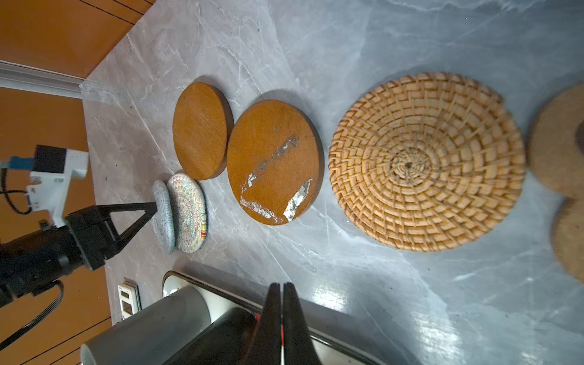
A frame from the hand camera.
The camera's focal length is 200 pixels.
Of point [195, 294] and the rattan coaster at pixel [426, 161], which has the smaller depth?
the rattan coaster at pixel [426, 161]
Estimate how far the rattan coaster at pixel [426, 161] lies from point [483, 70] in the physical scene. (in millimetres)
54 mm
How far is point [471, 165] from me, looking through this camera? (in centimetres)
11.7 cm
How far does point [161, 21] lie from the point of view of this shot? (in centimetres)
29.3 cm
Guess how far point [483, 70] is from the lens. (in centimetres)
11.4 cm
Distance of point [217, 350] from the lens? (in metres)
0.194 m
